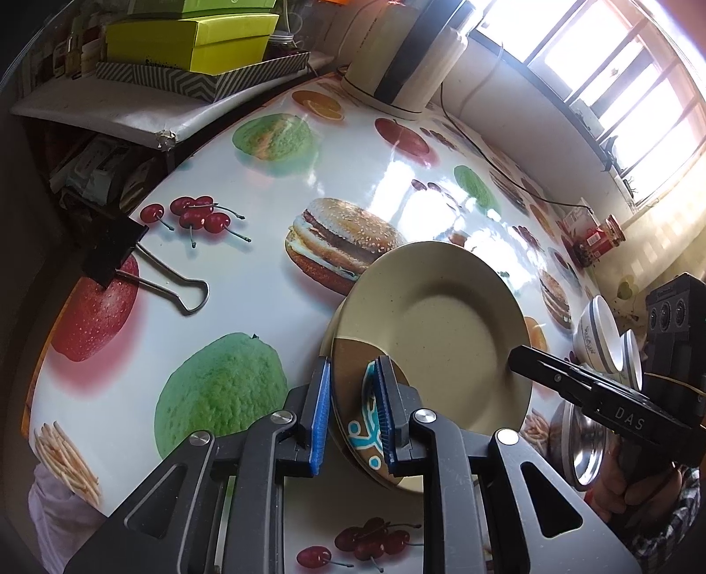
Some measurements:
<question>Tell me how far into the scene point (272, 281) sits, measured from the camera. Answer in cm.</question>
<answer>Point (272, 281) has a depth from the camera of 16.1 cm.</answer>
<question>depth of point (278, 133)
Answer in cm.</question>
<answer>The z-distance from the camera to point (278, 133) is 22.1 cm.</answer>
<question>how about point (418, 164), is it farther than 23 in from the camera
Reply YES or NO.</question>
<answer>NO</answer>
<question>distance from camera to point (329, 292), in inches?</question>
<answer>The z-distance from the camera to point (329, 292) is 6.8 in.</answer>
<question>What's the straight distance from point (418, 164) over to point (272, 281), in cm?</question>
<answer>The straight-line distance between point (418, 164) and point (272, 281) is 23.3 cm.</answer>
